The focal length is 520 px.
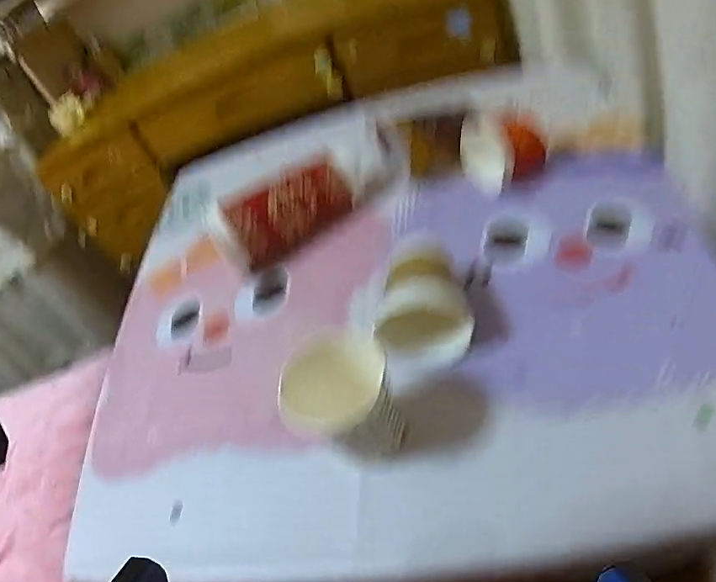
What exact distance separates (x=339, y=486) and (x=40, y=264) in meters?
1.496

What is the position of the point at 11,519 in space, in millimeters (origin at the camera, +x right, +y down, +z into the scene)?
(-641, 366, 713)

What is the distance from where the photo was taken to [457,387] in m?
0.421

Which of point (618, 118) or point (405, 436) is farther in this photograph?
point (618, 118)

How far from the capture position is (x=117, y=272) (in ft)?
5.791

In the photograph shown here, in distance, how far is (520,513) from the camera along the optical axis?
333 mm

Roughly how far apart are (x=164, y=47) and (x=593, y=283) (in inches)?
72.17

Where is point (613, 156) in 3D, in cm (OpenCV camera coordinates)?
(29.8, -17.7, 55.4)

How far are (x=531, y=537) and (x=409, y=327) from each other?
199 mm

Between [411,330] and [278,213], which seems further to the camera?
[278,213]

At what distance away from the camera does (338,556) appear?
35.6 centimetres

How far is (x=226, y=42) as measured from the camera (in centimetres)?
134.7

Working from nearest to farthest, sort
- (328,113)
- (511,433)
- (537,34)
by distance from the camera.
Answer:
(511,433), (537,34), (328,113)

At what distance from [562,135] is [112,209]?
131.1cm

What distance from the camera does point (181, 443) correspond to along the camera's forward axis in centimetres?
48.6

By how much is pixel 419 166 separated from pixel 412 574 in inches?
17.29

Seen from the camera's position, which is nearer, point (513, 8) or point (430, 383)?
point (430, 383)

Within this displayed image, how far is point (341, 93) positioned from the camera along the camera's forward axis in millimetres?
1202

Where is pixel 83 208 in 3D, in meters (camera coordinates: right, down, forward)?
(-0.845, -0.303, 1.445)

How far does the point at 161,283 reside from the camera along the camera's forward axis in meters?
0.697

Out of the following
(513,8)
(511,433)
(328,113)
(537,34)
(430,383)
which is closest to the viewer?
(511,433)

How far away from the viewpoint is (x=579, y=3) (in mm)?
661

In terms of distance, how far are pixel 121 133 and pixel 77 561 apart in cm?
116.5
